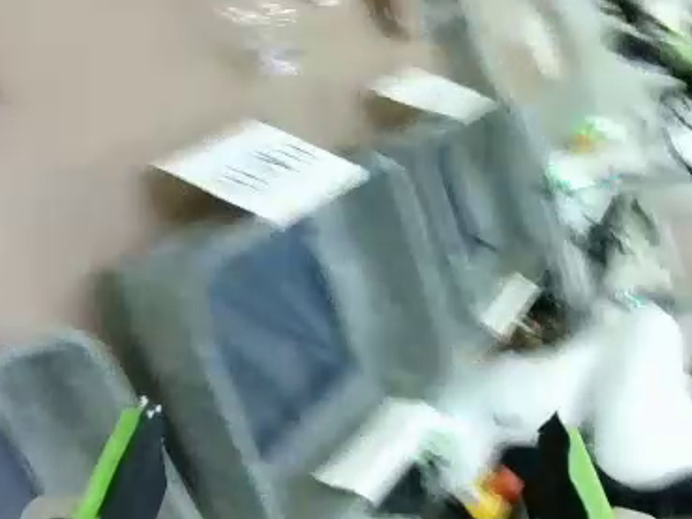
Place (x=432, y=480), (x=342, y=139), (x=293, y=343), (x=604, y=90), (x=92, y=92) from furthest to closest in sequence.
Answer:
(x=604, y=90)
(x=432, y=480)
(x=342, y=139)
(x=293, y=343)
(x=92, y=92)

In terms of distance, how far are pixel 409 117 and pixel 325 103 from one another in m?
0.153

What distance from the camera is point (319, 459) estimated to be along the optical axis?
535 millimetres

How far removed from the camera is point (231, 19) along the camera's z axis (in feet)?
1.968

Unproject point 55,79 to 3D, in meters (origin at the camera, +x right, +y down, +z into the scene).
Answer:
(-0.200, -0.126, 0.431)

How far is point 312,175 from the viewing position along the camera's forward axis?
505mm

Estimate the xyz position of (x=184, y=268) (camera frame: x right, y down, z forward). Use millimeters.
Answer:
(-93, 5, 386)

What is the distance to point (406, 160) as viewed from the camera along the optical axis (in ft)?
2.125

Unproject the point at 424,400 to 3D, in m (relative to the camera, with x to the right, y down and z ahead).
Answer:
(0.072, 0.127, 0.605)

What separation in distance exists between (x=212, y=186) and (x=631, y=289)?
2095mm

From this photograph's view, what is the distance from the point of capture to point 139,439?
0.401ft

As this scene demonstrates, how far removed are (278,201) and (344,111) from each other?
11.77 inches

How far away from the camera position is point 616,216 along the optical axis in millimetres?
2399

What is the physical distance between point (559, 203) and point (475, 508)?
3.766 ft

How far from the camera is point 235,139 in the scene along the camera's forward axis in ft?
1.702

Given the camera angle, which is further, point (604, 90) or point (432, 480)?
point (604, 90)

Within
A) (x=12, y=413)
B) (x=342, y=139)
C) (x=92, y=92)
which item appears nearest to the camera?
(x=12, y=413)

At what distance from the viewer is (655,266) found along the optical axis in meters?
2.590

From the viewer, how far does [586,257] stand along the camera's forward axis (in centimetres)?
201.7

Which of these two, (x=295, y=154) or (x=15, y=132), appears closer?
(x=15, y=132)

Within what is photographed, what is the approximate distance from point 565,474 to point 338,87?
0.650m

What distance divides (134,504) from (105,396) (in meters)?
0.234
